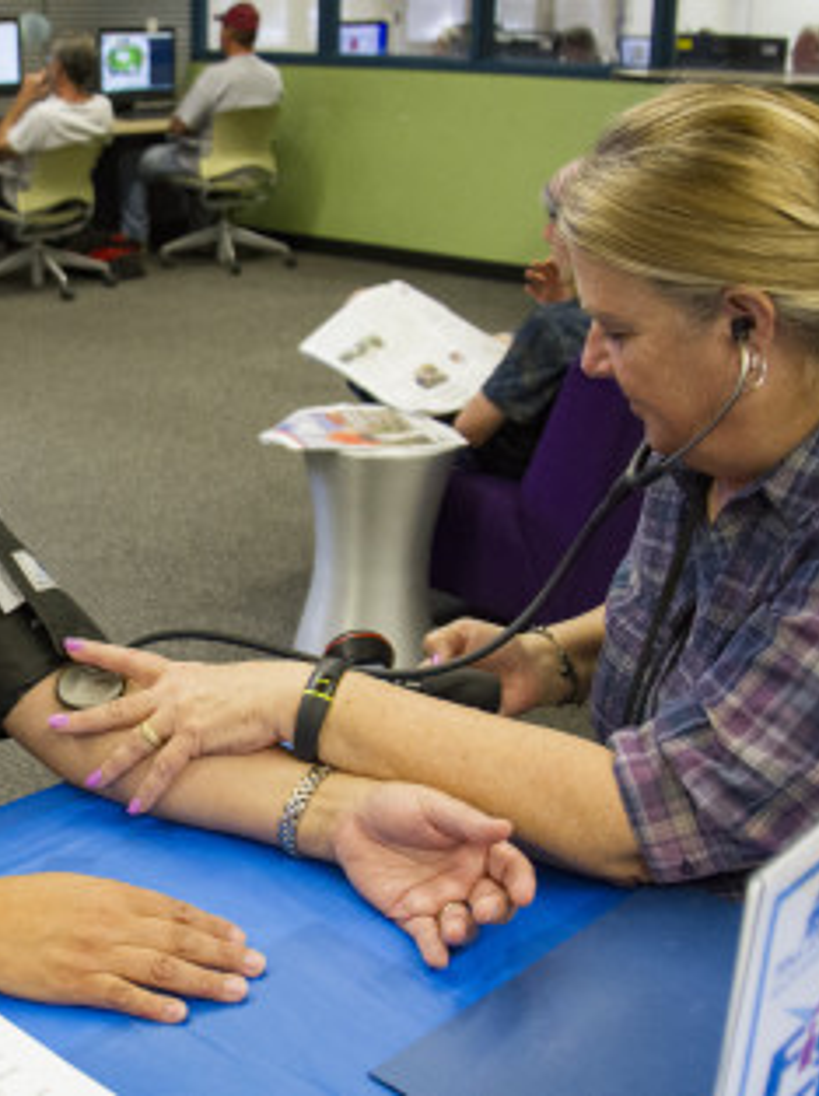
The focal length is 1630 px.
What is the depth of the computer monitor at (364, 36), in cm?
798.8
